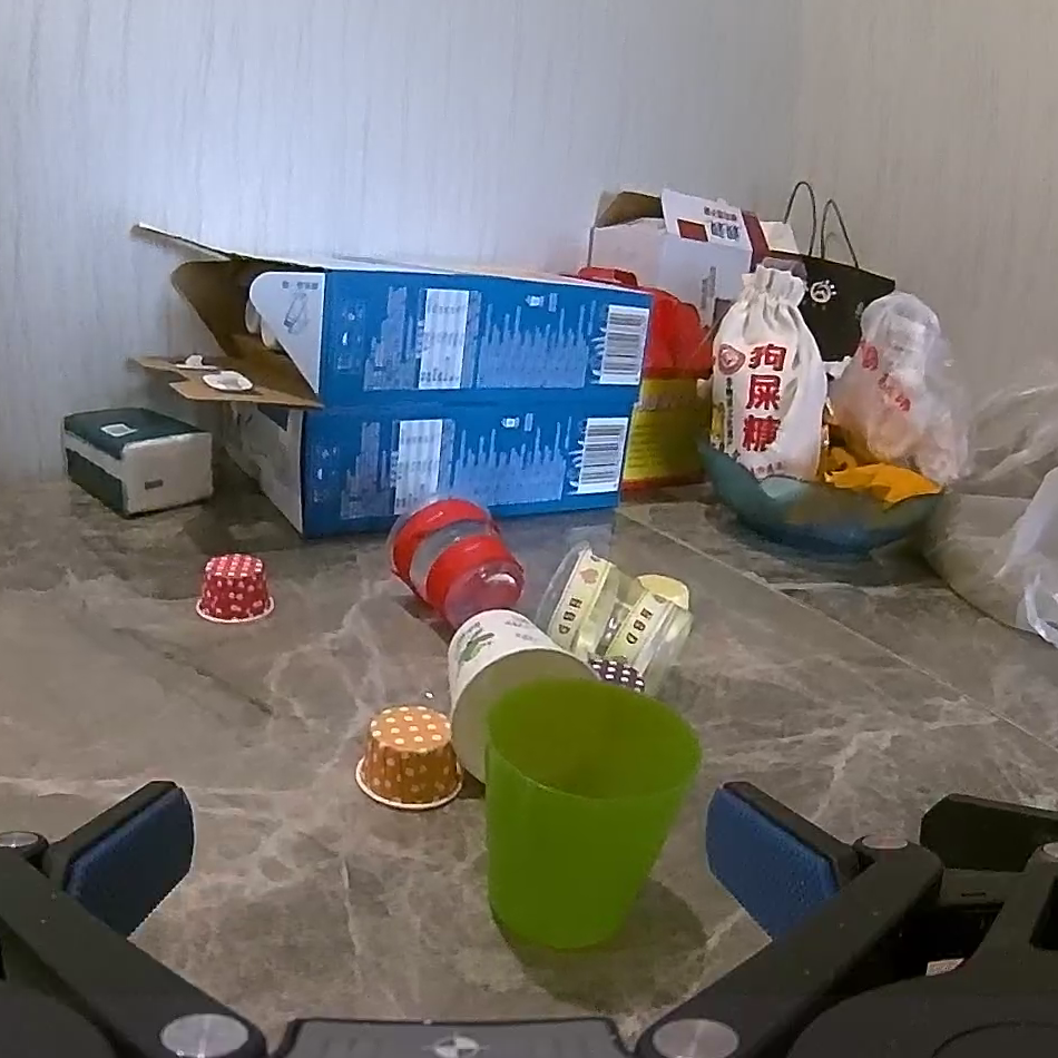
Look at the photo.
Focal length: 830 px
Query: what depth is the green cup at column 586, row 813 at
a) 100 mm
b) 158 mm
c) 400 mm
d) 252 mm
Result: d
Query: Tell me how wide the green cup at column 586, row 813 is.
a) 14 mm
b) 30 mm
c) 65 mm
Result: c
